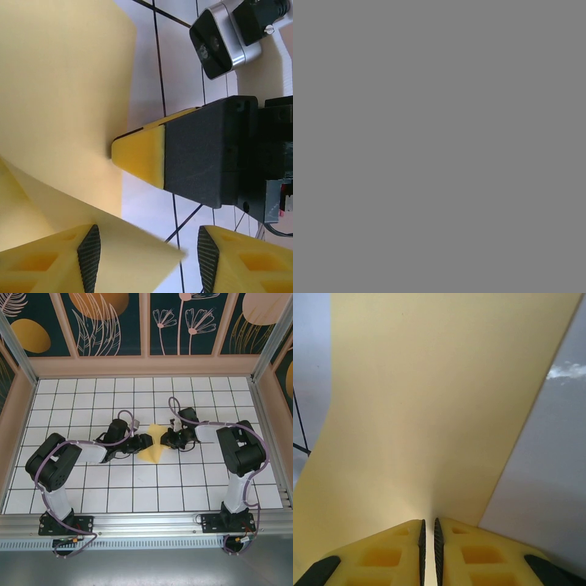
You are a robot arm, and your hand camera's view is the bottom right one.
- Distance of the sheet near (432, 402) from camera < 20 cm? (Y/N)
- Y
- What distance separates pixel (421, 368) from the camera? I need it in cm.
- 7.7 cm
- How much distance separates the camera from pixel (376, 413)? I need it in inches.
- 3.9 in
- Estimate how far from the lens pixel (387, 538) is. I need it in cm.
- 7.3 cm
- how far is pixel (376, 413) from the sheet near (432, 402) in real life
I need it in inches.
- 1.3 in
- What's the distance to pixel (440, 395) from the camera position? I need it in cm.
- 7.5 cm
